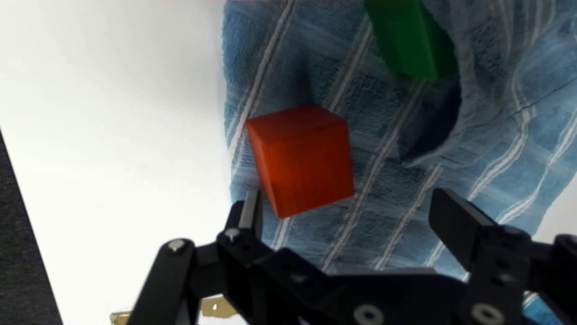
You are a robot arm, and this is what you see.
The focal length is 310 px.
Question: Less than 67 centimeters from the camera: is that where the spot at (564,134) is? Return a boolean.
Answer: true

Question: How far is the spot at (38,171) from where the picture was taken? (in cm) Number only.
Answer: 19

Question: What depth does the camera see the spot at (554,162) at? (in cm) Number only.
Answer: 29

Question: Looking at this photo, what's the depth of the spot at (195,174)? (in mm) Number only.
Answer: 215

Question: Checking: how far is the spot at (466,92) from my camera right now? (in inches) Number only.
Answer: 6

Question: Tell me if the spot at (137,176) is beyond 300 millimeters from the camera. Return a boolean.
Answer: false

